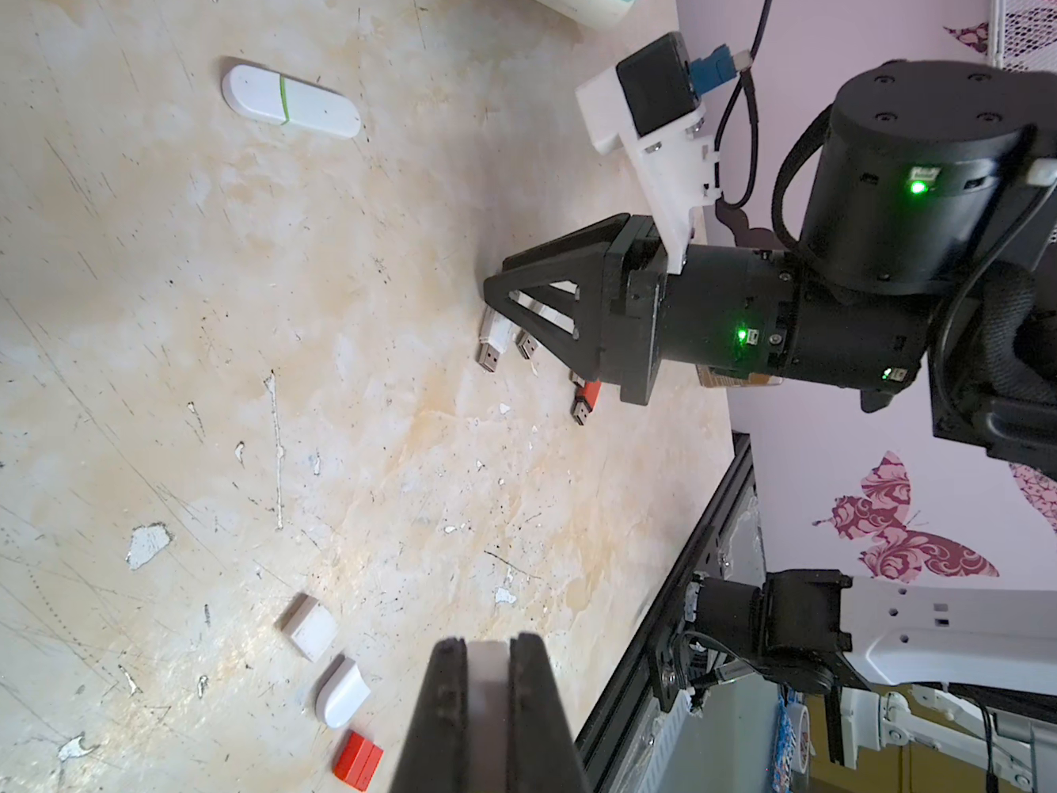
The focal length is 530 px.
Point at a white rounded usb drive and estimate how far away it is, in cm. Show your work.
Pixel: (264, 95)
Edges: (222, 83), (361, 124)
Size in pixels = √((361 - 222)² + (124 - 83)²) = 145 px
True size ≈ 6.0 cm
Depth = focal length × true size / size in pixels = 530 × 6.0 / 145 = 21.9 cm
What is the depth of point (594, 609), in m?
0.41
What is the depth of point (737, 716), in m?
0.65
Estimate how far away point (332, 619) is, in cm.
21.7
